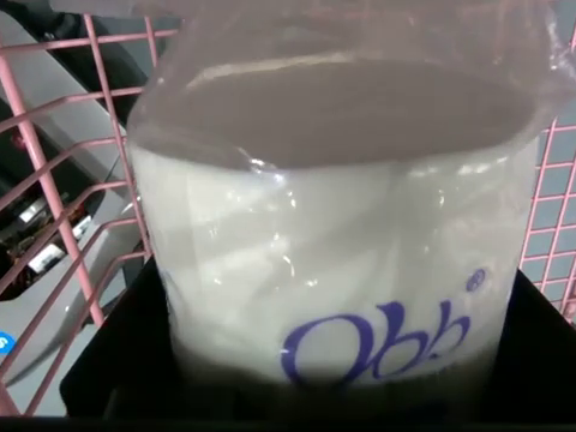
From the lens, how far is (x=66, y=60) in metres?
0.538

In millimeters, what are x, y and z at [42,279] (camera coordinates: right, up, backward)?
(-423, -109, -682)

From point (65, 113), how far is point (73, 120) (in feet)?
0.046

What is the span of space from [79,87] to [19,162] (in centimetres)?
15.3

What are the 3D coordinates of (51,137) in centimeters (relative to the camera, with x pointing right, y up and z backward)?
(-33.8, 11.2, -56.5)

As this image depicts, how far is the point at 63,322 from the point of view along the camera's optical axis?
27.45 inches

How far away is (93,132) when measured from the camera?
57.2 cm

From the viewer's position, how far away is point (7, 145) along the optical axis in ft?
1.869

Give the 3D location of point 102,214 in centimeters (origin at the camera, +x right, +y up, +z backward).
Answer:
(-29.3, 0.3, -62.7)

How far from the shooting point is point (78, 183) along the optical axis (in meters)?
0.605

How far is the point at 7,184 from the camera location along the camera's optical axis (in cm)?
61.0

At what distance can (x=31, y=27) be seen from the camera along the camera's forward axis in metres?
0.512

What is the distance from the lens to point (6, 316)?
70.0cm

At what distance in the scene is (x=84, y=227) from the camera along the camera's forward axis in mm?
652
